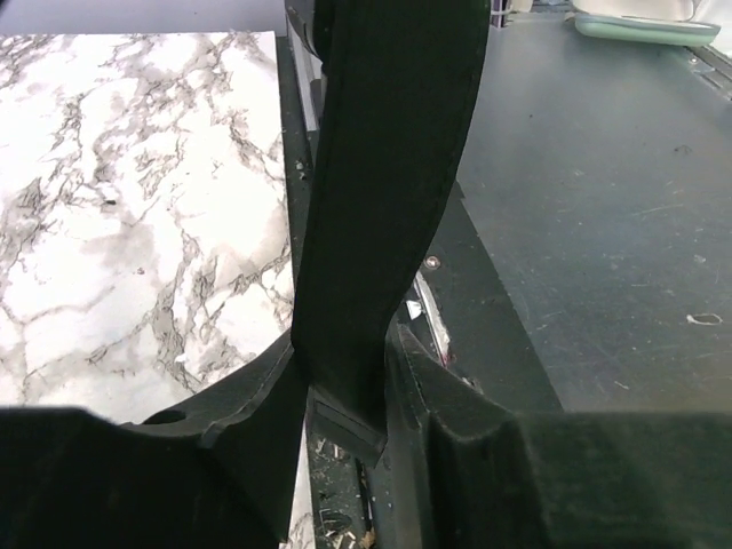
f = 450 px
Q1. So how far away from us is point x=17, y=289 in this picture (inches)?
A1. 12 inches

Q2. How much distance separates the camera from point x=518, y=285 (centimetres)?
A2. 33 centimetres

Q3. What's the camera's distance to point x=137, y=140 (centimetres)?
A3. 42 centimetres

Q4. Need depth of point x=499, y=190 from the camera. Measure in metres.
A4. 0.40 metres

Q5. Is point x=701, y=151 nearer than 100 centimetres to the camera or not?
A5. Yes

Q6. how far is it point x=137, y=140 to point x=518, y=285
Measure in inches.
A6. 14 inches

